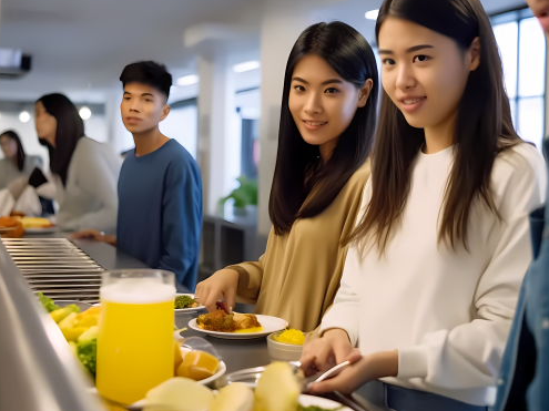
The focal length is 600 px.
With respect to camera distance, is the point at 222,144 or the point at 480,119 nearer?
the point at 480,119

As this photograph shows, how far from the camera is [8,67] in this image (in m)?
2.26

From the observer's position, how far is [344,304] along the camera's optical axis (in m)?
1.14

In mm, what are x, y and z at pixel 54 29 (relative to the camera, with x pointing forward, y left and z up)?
(2129, 773, 621)

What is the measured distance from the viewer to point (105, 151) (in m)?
1.94

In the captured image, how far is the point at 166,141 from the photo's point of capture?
67.6 inches

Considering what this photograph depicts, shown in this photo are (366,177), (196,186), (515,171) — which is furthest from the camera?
(196,186)

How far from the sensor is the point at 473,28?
1001 millimetres

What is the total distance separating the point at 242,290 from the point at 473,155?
2.44 ft

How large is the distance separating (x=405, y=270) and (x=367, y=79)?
2.03 feet

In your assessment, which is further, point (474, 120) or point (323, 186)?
point (323, 186)

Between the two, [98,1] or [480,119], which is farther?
[98,1]

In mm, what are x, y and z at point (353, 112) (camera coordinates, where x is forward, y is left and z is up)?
(1465, -193, 229)

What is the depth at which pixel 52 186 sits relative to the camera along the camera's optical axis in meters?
2.25

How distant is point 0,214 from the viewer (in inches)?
96.7

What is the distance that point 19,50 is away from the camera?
88.2 inches

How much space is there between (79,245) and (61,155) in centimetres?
33

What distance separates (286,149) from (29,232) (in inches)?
51.5

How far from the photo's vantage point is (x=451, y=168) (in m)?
1.00

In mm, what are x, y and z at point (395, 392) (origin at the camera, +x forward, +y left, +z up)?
(983, -199, -309)

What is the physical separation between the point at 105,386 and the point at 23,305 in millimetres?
177

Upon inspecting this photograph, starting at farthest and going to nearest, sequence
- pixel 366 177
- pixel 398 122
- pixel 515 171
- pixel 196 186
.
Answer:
pixel 196 186
pixel 366 177
pixel 398 122
pixel 515 171

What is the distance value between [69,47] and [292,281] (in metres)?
1.25
